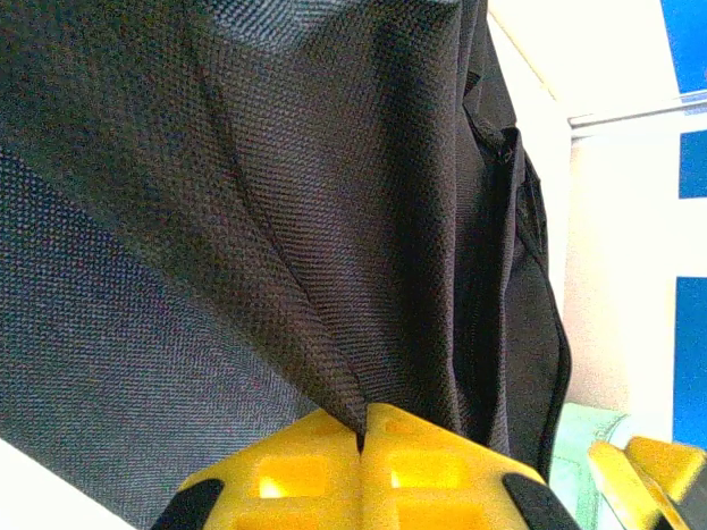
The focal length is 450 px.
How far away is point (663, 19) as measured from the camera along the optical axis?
45.6 cm

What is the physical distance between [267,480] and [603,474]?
332 mm

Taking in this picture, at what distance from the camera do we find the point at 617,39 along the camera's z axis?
1.606ft

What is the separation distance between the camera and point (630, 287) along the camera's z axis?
2.135 ft

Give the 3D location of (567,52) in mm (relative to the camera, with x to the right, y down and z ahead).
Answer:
(254, -252, 521)

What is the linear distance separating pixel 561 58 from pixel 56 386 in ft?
1.979

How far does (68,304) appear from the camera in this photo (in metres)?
0.105

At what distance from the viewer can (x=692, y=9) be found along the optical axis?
439 millimetres

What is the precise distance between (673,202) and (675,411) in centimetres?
29.2

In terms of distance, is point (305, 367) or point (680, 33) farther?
point (680, 33)

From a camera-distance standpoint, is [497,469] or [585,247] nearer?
[497,469]

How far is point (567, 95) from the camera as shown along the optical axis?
0.623 metres

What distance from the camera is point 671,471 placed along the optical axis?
250 millimetres

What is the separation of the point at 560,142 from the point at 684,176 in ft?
0.606

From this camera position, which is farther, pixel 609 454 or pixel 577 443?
pixel 577 443

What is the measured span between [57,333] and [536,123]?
0.568m

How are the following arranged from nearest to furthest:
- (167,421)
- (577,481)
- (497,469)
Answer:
(497,469), (167,421), (577,481)

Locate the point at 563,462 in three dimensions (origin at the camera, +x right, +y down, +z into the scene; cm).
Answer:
(22.9, 21.5, 48.2)

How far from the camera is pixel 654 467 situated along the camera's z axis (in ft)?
0.842

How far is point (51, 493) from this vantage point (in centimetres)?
15.8

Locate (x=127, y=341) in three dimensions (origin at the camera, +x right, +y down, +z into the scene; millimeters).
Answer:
(-58, 19, 114)

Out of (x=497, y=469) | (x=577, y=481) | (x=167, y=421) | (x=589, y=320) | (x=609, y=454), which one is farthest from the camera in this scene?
(x=589, y=320)

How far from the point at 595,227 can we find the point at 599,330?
159 mm
